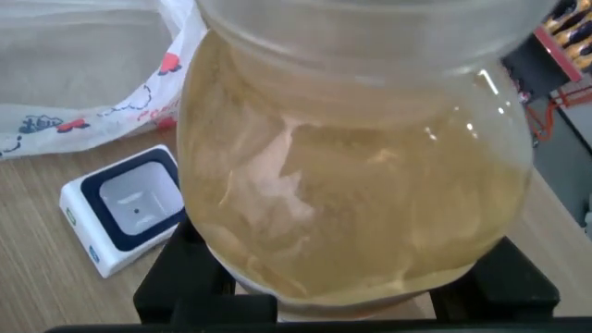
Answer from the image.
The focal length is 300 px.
At what distance from the camera does the surface at <146, 217> appear? I need it in cm.
Roughly 30.5cm
Depth to the surface at <7, 168>, please. I need it in cm.
Roughly 30.9cm
Camera-to-surface at <73, 261> range? I need it in cm.
Roughly 30.5cm
